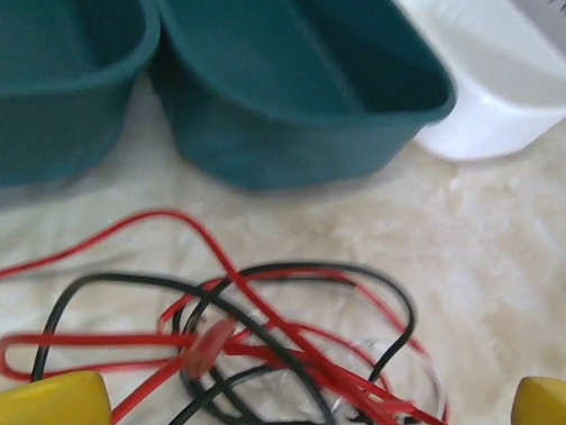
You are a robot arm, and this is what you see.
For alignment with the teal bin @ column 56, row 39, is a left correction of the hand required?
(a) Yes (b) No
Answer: a
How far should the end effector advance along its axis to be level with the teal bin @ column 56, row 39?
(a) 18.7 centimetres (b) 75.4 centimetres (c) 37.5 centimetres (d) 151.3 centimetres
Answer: a
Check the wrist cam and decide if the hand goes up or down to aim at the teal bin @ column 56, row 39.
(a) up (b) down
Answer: a
